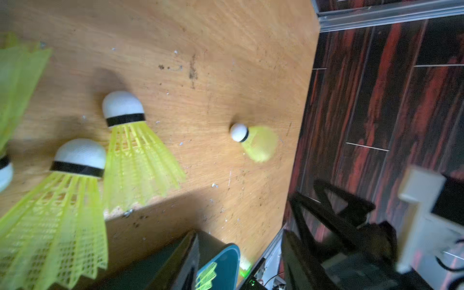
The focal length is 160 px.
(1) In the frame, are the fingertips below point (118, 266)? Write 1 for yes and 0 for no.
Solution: 0
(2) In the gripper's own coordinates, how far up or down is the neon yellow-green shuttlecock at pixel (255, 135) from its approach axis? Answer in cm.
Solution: down 4.2
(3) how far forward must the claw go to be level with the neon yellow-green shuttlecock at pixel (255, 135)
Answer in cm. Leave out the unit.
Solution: 23.8
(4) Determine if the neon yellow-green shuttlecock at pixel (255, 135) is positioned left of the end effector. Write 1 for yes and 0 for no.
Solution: 0
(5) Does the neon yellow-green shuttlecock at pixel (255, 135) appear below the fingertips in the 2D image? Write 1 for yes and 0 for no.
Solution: 0
